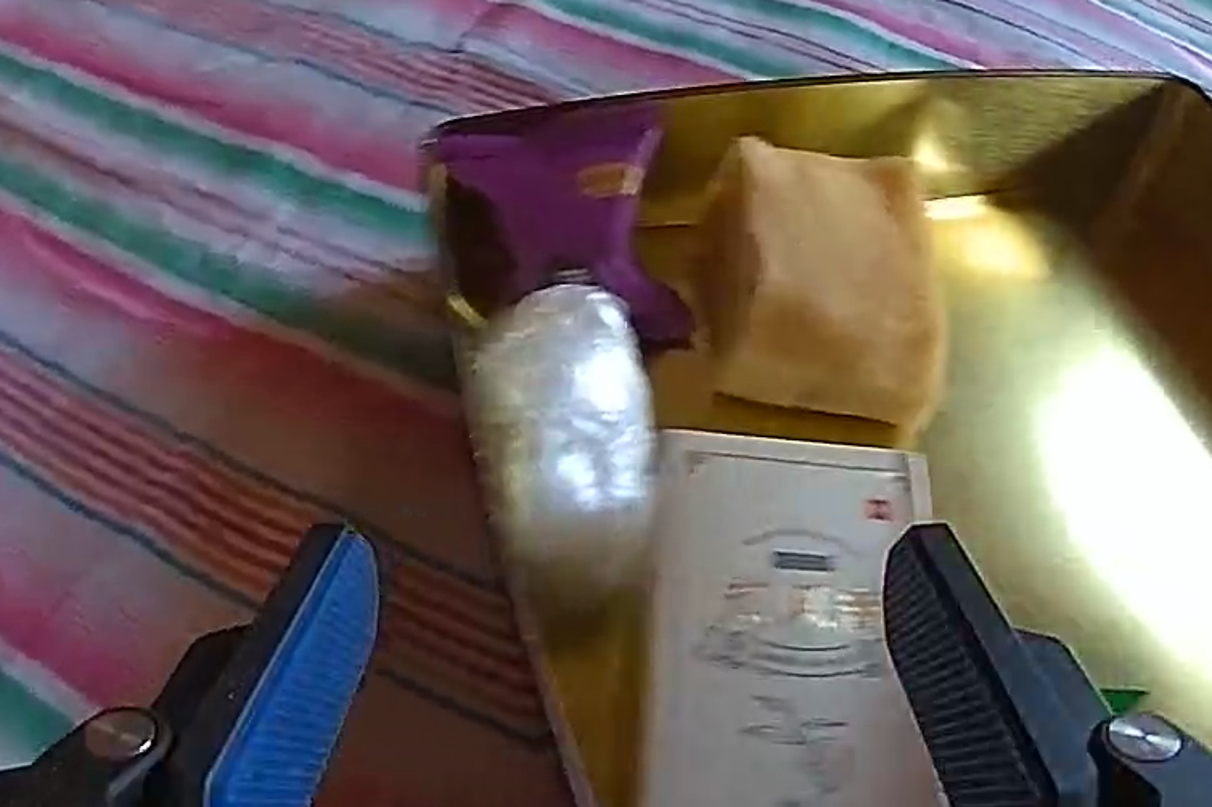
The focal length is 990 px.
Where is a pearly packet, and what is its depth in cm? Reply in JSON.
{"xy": [569, 438], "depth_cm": 20.5}
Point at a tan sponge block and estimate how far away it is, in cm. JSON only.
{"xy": [827, 277], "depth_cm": 24.3}
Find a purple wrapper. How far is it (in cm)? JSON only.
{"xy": [545, 196], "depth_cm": 23.9}
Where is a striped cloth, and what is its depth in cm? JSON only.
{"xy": [87, 52], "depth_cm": 33.5}
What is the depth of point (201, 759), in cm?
7.3
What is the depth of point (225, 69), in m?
0.336
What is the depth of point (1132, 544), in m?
0.245
